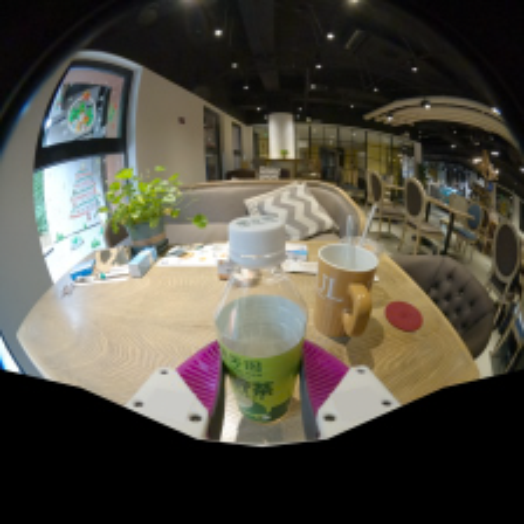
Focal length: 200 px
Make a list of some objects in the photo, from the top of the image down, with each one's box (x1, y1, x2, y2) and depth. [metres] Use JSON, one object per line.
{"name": "green potted plant", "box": [98, 168, 208, 246], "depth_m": 0.500}
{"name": "round back chair", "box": [370, 171, 384, 204], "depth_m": 2.449}
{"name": "round back chair", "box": [405, 178, 426, 225], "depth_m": 1.741}
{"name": "beige sofa", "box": [166, 180, 365, 243], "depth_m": 1.502}
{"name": "chevron pillow", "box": [246, 185, 337, 241], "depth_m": 1.249}
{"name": "brown mug", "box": [313, 243, 379, 337], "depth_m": 0.262}
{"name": "small blue white box", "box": [129, 250, 154, 278], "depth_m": 0.492}
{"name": "red round coaster", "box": [386, 302, 423, 332], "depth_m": 0.322}

